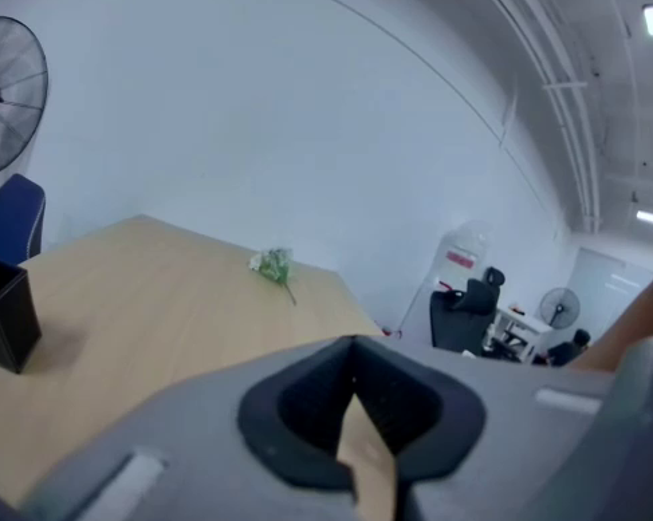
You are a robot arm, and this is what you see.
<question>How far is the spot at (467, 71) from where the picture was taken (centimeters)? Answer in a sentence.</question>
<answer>The distance from the camera to the spot at (467, 71) is 89.3 centimeters.</answer>
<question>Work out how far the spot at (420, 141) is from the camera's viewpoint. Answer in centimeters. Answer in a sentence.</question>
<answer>The spot at (420, 141) is at a depth of 100.0 centimeters.</answer>
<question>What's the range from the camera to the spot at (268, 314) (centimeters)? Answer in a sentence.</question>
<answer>From the lens, the spot at (268, 314) is about 56.3 centimeters away.</answer>
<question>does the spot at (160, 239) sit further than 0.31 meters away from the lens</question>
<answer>yes</answer>
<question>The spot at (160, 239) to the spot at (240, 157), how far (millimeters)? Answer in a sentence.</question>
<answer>The direct distance between the spot at (160, 239) and the spot at (240, 157) works out to 474 millimeters.</answer>
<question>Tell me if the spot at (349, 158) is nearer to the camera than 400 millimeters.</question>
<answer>no</answer>
